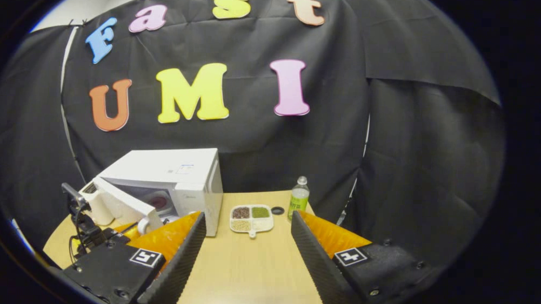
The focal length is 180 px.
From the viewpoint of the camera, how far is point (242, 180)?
874mm

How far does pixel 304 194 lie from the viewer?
0.53m

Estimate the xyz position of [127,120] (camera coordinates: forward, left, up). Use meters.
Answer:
(0.659, 0.738, 0.189)

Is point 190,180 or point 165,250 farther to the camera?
point 190,180

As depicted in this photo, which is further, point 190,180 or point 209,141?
point 209,141

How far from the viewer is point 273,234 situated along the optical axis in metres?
0.54

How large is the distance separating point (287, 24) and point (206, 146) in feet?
2.67

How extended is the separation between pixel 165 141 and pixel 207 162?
38.8 cm

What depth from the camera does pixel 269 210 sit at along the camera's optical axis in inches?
25.23

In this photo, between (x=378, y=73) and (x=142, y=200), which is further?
(x=378, y=73)

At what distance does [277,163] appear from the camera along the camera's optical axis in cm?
86.9

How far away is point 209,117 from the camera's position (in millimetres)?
761

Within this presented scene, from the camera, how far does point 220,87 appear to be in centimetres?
71.9

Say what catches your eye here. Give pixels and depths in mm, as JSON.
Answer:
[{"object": "white microwave oven", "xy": [175, 170], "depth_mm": 480}, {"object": "divided snack tray", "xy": [250, 217], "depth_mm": 597}, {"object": "green bottle", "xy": [297, 198], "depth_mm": 531}, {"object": "wooden table", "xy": [240, 278], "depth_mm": 350}]

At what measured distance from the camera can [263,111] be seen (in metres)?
0.78

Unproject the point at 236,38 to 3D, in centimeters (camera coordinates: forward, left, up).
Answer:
(63.5, 13.4, 60.3)

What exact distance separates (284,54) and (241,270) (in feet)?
3.15

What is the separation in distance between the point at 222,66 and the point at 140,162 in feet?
1.96
